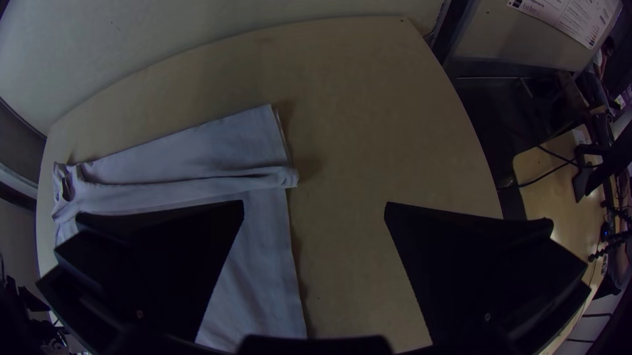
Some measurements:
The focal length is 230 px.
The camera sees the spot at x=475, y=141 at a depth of 29 cm.
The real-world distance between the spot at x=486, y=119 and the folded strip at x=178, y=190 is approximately 178 cm.
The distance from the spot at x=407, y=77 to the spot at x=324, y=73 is 14 cm.
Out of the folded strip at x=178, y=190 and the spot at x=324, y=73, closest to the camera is the folded strip at x=178, y=190.
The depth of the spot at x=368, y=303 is 22 cm.
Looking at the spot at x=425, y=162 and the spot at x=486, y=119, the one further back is the spot at x=486, y=119.
